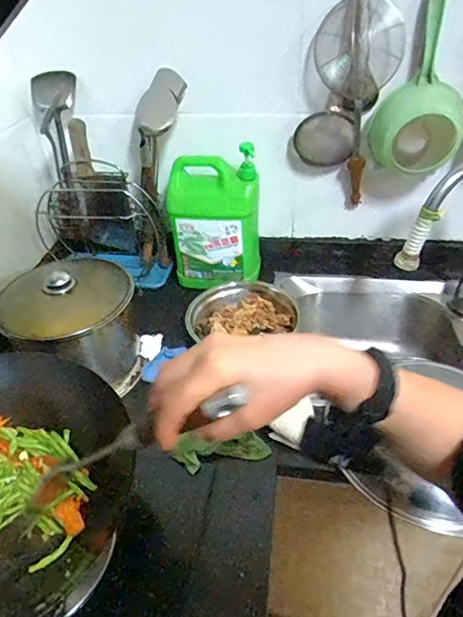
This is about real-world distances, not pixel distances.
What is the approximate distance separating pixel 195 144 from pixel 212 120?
0.11m

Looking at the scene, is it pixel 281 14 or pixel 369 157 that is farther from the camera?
pixel 369 157

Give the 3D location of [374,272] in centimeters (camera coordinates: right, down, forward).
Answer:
(34.2, -8.6, 111.6)

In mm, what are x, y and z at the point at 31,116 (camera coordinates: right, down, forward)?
(-426, -410, 979)

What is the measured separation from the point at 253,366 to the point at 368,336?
0.88 m

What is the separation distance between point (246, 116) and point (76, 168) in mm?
393

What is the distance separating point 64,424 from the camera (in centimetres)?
64.9

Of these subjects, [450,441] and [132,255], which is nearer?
[450,441]

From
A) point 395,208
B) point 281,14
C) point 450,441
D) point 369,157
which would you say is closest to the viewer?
point 450,441

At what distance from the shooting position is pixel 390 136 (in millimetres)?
901

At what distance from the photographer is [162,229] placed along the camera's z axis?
103.7 cm

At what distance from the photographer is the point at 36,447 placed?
0.64 metres

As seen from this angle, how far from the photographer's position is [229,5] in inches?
35.28

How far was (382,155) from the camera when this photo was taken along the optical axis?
3.064 feet

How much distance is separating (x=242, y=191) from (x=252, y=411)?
667mm

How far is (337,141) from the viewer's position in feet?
3.07

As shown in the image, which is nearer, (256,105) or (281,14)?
(281,14)

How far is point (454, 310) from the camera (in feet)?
3.32

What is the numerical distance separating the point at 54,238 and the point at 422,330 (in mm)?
889

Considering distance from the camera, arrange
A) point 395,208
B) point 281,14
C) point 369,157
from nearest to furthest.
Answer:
point 281,14 → point 369,157 → point 395,208

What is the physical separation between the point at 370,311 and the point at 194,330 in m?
0.46

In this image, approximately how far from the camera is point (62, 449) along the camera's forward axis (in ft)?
2.09

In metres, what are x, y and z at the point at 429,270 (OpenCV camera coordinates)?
(0.456, -0.088, 1.074)
